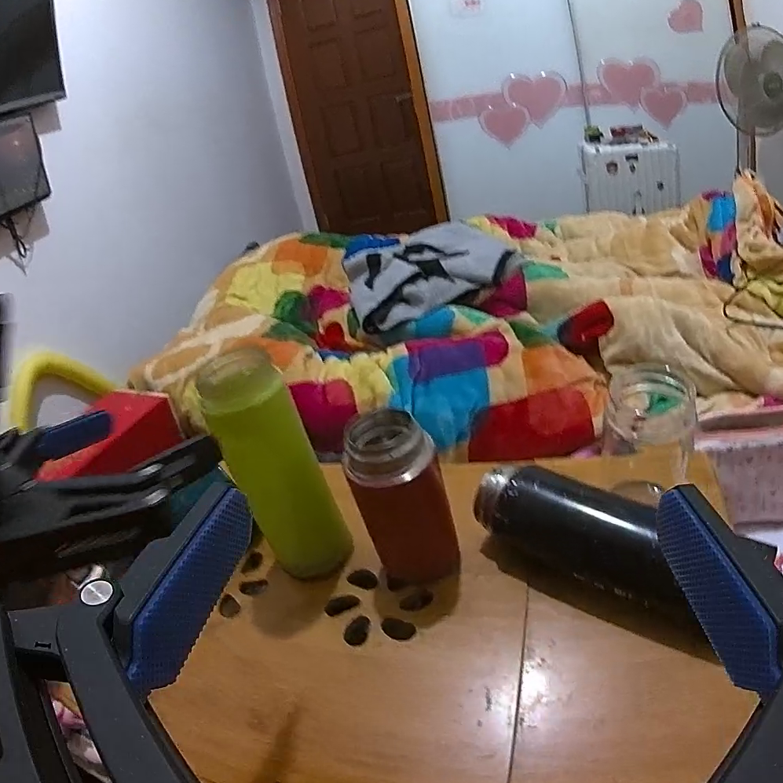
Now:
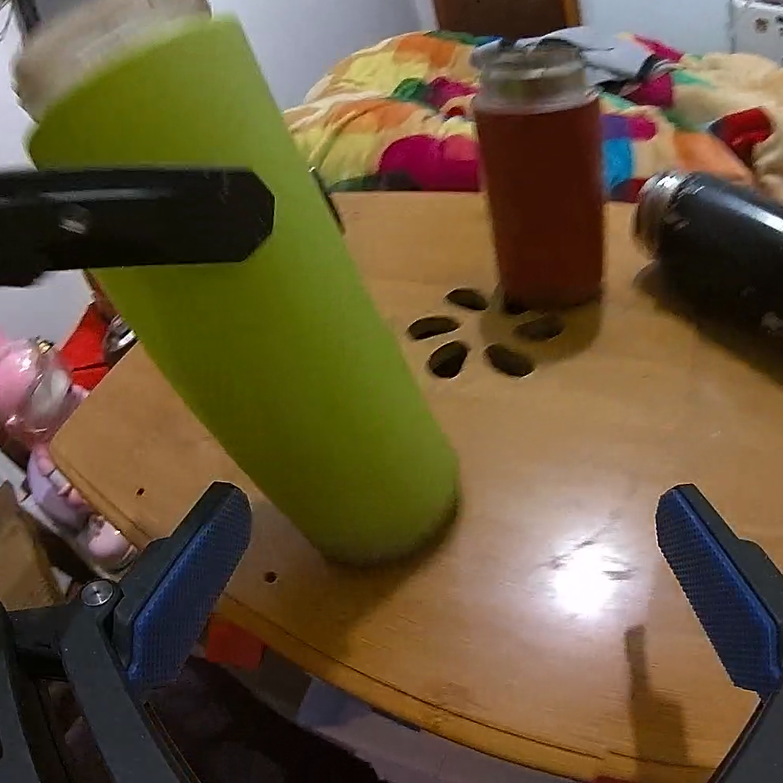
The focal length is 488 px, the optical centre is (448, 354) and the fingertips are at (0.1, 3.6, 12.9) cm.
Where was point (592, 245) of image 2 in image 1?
[446, 537]
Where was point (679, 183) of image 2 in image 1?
[506, 482]
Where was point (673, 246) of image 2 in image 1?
[503, 531]
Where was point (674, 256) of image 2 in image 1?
[505, 536]
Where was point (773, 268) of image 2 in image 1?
[575, 547]
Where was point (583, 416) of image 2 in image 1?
[453, 663]
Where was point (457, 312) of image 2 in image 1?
[357, 591]
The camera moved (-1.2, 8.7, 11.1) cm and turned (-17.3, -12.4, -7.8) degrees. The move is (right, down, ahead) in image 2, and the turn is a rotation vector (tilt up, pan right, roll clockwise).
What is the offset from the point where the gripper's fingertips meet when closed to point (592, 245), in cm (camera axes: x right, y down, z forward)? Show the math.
Match in image 1: (446, 537)
Lens distortion: too large to triangulate
Estimated depth ≈ 22.9 cm
Right of the camera ≈ 7.1 cm
Down from the camera ≈ -5.4 cm
Offset = (right, down, depth) − fingertips = (7.1, -5.4, 22.9) − (0.1, 3.6, 12.9) = (7.0, -9.0, 10.0) cm
Would closing now pinch that exact spot? no
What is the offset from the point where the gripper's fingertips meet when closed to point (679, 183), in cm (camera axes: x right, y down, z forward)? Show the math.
Match in image 1: (506, 482)
Lens distortion: too large to triangulate
Estimated depth ≈ 21.5 cm
Right of the camera ≈ 11.6 cm
Down from the camera ≈ -8.6 cm
Offset = (right, down, depth) − fingertips = (11.6, -8.6, 21.5) − (0.1, 3.6, 12.9) = (11.5, -12.2, 8.6) cm
Would closing now pinch that exact spot? no
